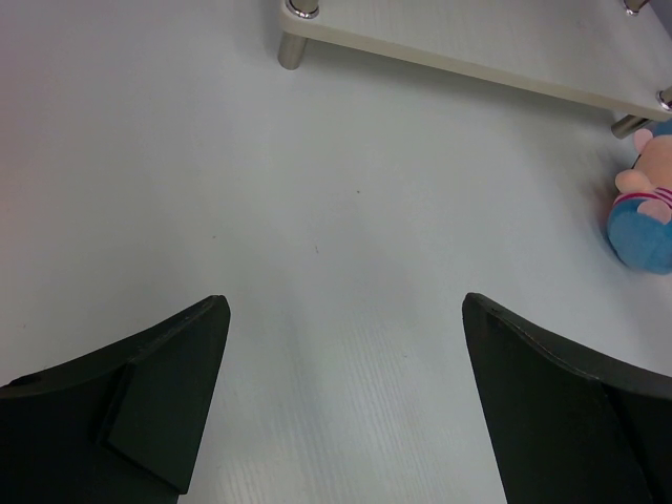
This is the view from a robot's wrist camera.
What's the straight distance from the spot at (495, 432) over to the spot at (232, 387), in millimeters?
Somewhere around 218 millimeters.

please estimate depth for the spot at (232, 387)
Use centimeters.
Estimated at 29.3 centimeters.

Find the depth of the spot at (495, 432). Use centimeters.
It's roughly 11.7 centimeters from the lens.

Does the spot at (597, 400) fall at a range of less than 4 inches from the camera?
Yes.

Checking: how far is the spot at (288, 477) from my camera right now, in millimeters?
It's roughly 284 millimeters from the lens.

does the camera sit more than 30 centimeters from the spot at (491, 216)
Yes.

